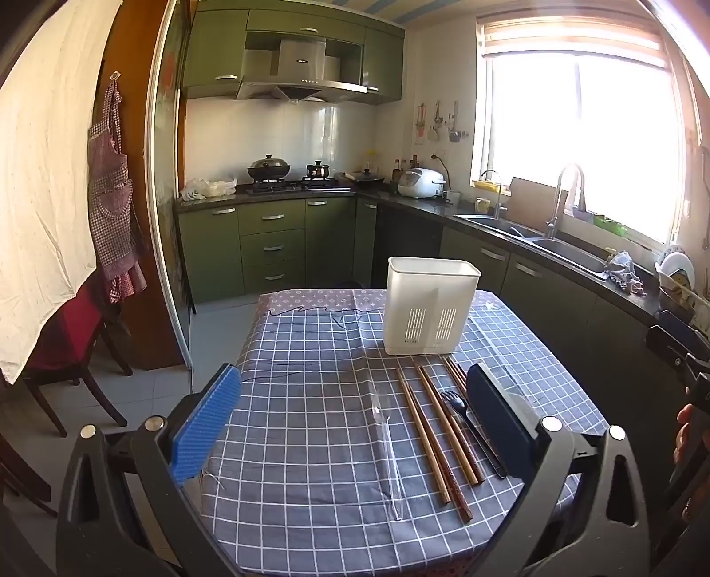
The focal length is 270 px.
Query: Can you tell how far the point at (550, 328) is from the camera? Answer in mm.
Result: Around 820 millimeters.
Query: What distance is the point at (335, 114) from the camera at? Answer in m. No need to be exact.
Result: Around 2.07 meters.
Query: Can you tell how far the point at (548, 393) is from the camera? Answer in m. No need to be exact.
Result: Around 0.36 meters.
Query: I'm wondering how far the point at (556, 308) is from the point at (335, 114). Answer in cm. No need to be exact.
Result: Around 226 centimeters.
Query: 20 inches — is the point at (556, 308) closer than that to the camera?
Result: No.
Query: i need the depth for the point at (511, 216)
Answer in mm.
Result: Around 1348 millimeters.
